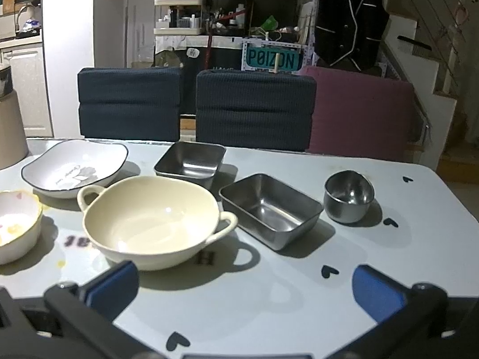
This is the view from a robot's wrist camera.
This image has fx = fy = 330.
Question: The cream two-handled bowl at x=153, y=221 width? [cm] Leave out the unit.
Answer: 17.2

Question: Find the depth of the scalloped floral bowl at x=0, y=232. [cm] Leave out the unit.
Answer: 39.6

